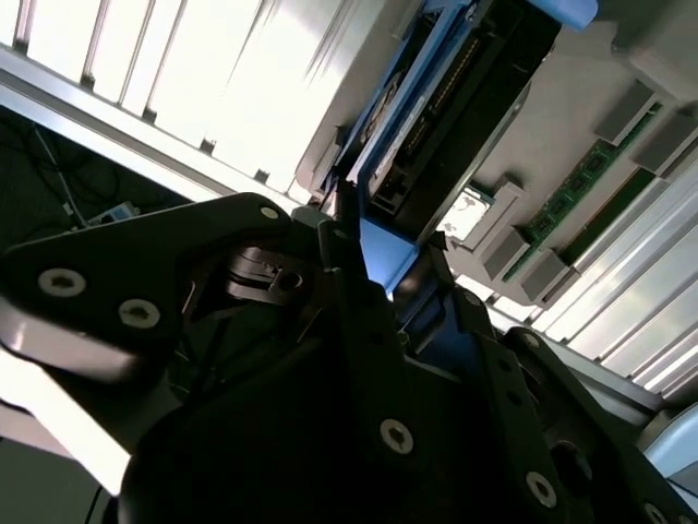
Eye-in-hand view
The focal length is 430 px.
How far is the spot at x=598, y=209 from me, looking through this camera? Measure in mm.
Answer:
approximately 293mm
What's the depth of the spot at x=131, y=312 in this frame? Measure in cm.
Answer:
approximately 6.7cm
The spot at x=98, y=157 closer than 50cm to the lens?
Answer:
nope
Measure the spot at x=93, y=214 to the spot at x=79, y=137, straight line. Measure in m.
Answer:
approximately 1.039m
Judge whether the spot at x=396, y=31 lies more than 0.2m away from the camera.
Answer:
yep
